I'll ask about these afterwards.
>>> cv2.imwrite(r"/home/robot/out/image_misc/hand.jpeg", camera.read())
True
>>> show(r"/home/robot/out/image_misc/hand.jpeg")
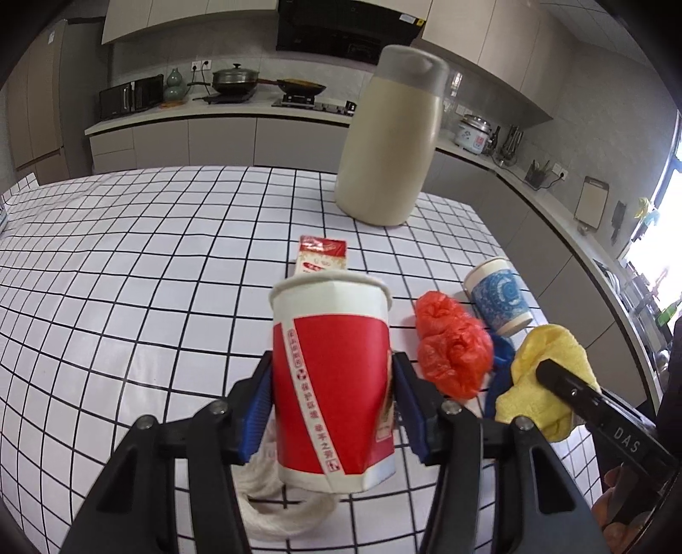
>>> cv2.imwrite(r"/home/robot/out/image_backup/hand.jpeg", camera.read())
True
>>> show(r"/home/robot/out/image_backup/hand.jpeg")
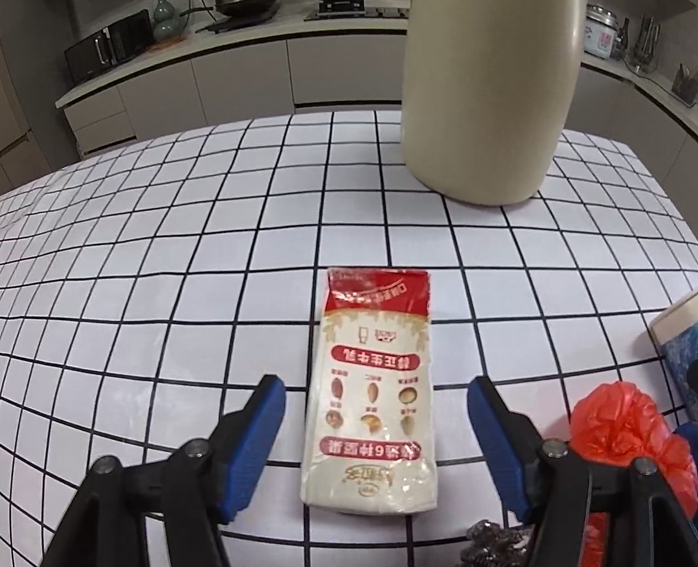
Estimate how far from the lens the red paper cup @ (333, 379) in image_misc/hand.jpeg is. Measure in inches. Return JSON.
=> {"estimate_in": 3.4}
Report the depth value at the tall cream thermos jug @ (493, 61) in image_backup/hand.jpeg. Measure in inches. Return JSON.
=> {"estimate_in": 6.0}
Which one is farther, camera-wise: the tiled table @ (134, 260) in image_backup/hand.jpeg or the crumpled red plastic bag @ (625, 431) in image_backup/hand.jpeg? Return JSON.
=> {"estimate": "tiled table"}
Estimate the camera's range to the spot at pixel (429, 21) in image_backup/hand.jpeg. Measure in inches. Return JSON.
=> {"estimate_in": 6.2}
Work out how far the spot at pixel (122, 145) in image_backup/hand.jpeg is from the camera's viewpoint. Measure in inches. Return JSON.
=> {"estimate_in": 55.8}
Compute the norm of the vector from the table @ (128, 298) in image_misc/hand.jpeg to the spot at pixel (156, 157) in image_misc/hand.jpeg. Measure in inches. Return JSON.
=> {"estimate_in": 65.0}
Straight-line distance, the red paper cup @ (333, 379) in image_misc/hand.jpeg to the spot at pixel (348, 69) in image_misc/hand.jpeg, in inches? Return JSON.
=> {"estimate_in": 83.3}
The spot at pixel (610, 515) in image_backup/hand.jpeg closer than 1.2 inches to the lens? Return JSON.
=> {"estimate": false}
